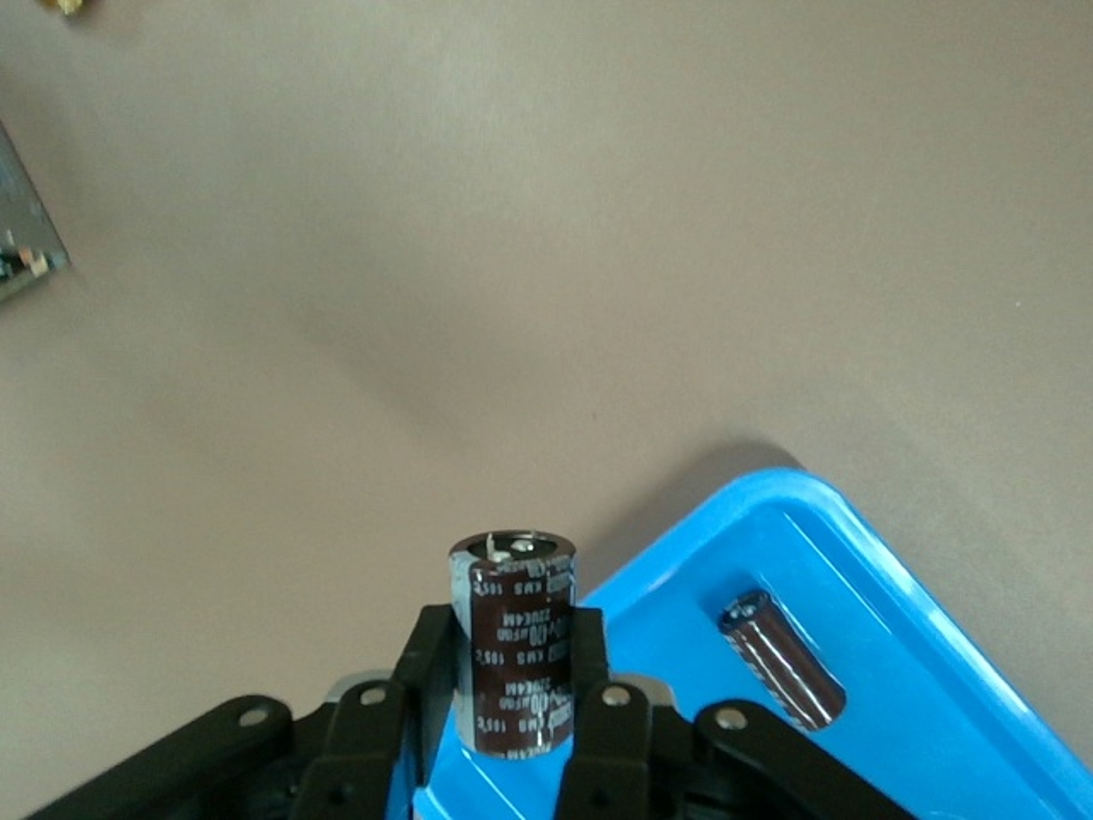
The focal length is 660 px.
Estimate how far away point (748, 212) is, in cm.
30.4
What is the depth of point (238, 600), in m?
0.371
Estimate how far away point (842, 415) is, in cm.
30.9
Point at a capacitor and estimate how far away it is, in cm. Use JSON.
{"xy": [514, 590], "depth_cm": 14.4}
